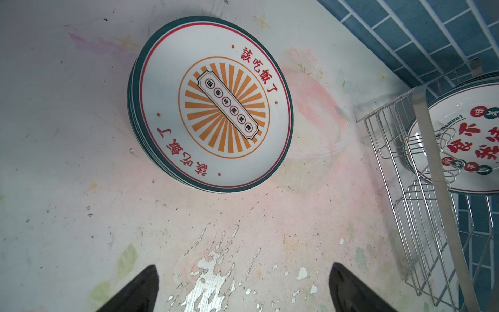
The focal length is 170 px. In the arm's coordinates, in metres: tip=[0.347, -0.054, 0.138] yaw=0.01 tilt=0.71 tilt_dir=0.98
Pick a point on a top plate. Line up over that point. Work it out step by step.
Top plate: pixel (212, 99)
Spot straight below the gripper: (193, 227)
Gap right in the image ≈ 0.010 m
Gap up in the image ≈ 0.136 m
Image right, in the arm's axes = (cos(yaw), sin(yaw)) = (cos(0.01), sin(0.01)) = (1.000, 0.010)
Image up, in the arm's axes = (-sin(yaw), cos(yaw)) = (-0.010, 1.000)
Move = gap right × image right + gap up × image up = 0.010 × (1.000, 0.010) + 0.136 × (-0.010, 1.000) = (0.009, 0.136) m
Target = tip + move = (0.347, -0.054) + (0.009, 0.136) = (0.356, 0.082) m
Distance to move = √(0.009² + 0.136²) = 0.136 m
Lined up already (within 0.02 m)? 0.136 ≥ 0.02, so no
